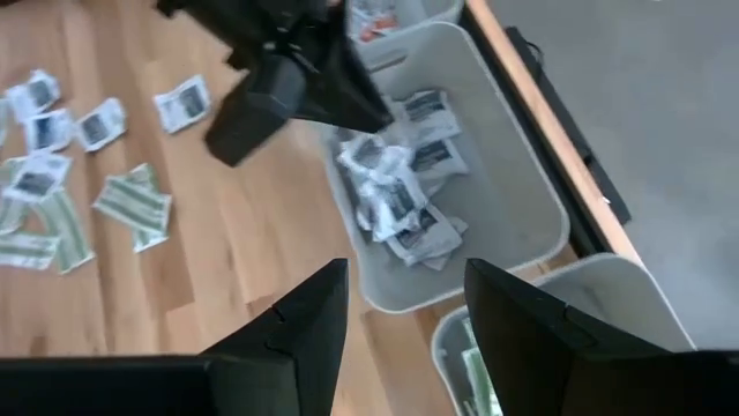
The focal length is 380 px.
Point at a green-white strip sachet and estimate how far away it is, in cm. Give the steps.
Location: (54, 209)
Opposite edges: (52, 235), (80, 223)
Span in the image = sqrt((80 - 52)^2 + (235 - 223)^2) = 30 px
Actual span: about 3.1 cm
Depth = focal length * actual span / span in the image = 380 * 3.1 / 30 = 39.3 cm
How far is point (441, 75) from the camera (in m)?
0.33
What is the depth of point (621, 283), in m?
0.24
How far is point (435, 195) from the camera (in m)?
0.33
